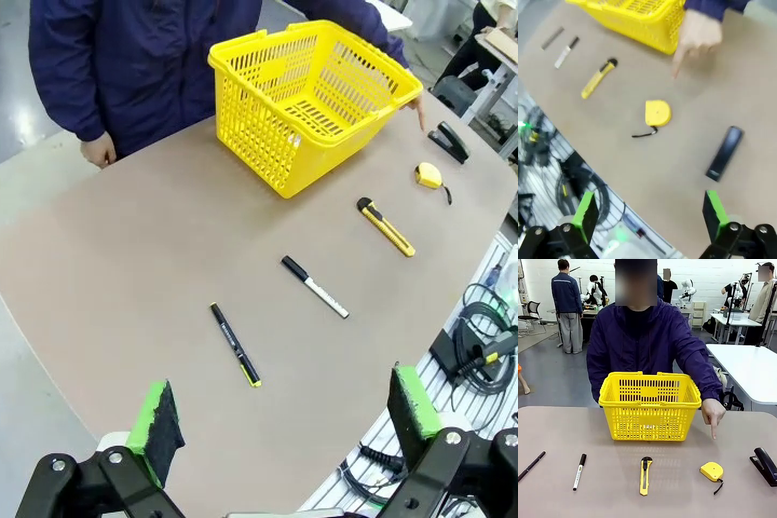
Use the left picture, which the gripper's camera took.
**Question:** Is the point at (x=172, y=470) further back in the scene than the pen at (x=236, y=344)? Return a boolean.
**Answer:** false

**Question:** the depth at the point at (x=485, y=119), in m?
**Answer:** approximately 2.862 m

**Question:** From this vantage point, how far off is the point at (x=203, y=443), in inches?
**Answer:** approximately 18.3 in

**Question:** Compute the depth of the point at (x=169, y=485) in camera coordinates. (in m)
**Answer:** approximately 0.428 m

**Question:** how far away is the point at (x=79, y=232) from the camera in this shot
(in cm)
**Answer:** approximately 56.0 cm

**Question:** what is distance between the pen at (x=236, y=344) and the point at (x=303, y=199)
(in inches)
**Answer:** approximately 11.8 in

